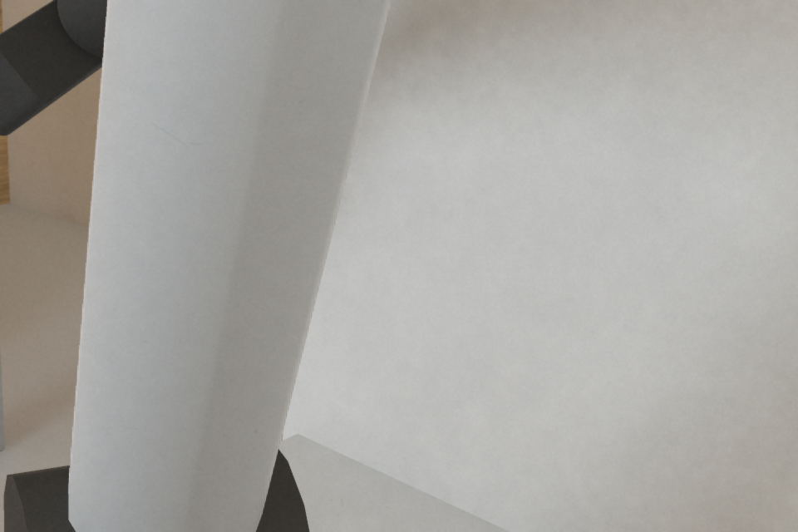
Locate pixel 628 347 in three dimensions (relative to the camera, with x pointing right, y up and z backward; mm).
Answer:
(105, -37, -526)

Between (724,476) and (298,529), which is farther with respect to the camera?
(724,476)

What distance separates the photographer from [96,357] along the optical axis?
272mm

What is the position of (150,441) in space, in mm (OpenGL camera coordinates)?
(-60, -42, -276)

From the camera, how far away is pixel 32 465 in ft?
8.091

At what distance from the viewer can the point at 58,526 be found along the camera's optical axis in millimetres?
316

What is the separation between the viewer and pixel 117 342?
261mm

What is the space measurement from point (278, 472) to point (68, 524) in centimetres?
6.3

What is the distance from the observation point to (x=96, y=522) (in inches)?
11.92

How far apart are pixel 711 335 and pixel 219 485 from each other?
0.277 m

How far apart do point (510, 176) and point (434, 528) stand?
187mm

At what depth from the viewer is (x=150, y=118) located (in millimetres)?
223

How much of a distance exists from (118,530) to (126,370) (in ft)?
0.191

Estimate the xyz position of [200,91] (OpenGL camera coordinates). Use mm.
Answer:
(-37, 33, -214)

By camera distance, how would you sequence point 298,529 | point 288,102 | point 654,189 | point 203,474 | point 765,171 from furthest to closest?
point 654,189 > point 765,171 > point 298,529 > point 203,474 > point 288,102

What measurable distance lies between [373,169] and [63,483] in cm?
30.6

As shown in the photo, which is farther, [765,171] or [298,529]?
[765,171]

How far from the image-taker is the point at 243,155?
223 millimetres

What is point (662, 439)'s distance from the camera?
52.5 centimetres

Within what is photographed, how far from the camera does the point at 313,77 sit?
217mm

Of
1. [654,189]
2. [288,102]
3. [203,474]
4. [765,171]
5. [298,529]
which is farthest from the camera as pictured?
[654,189]

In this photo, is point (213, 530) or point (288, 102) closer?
point (288, 102)

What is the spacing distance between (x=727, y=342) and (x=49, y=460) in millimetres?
2225
